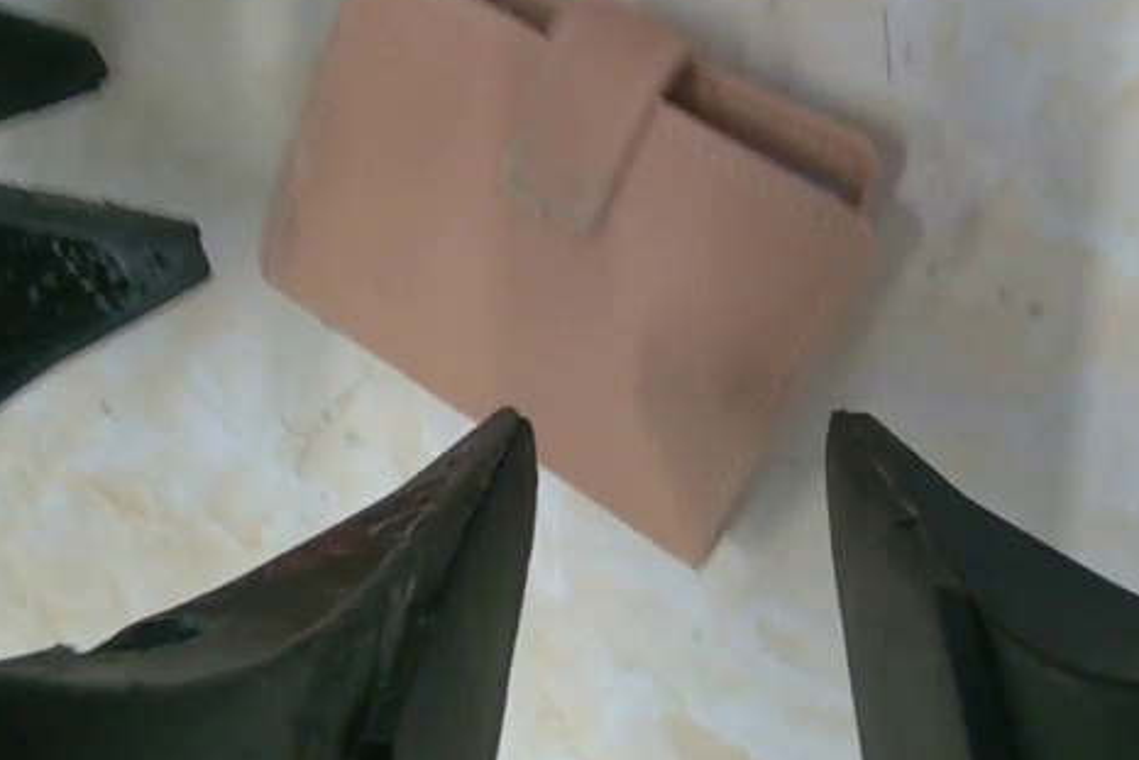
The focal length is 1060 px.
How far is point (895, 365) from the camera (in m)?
0.18
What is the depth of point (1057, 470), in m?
0.17
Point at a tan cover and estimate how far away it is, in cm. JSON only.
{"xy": [570, 226], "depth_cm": 18.1}
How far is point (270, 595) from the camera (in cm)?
8.3
